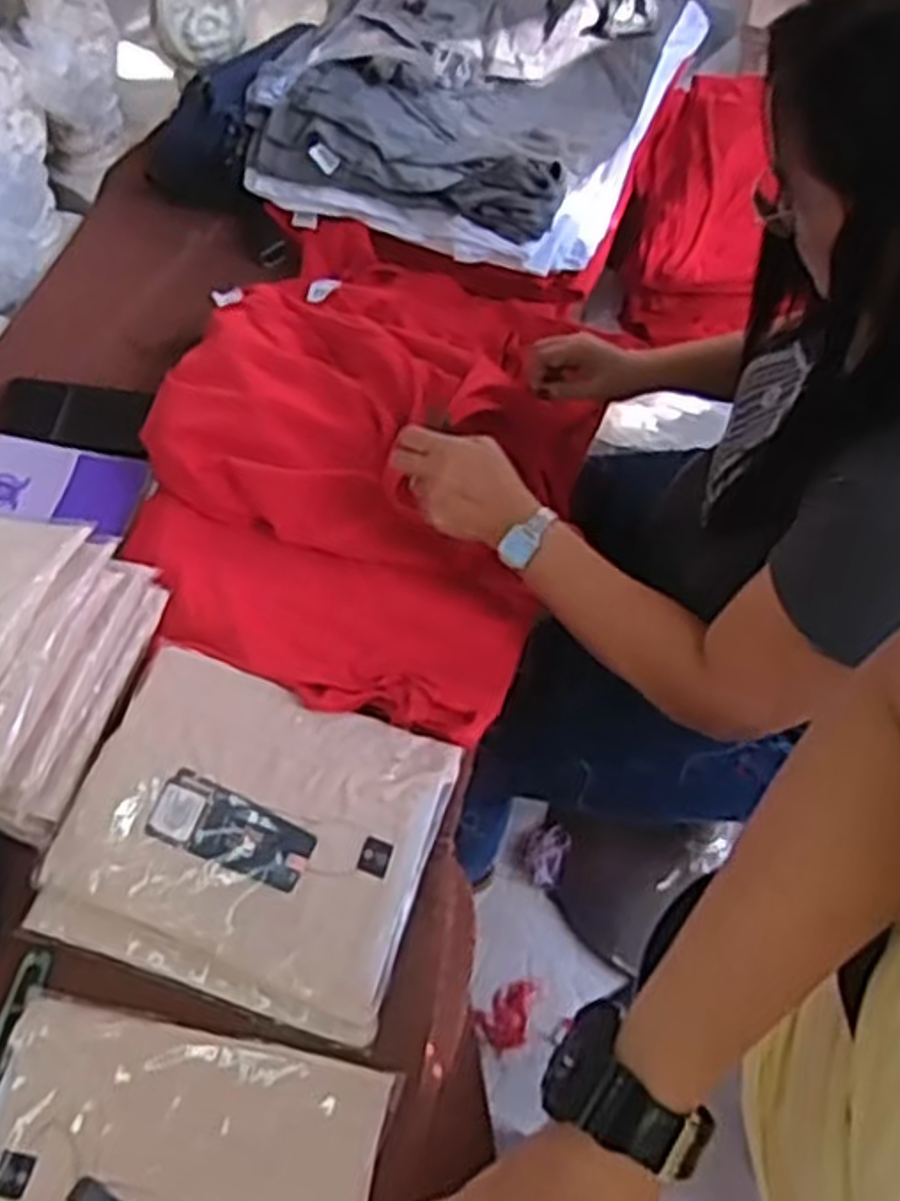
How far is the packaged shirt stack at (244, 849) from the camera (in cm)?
82.1
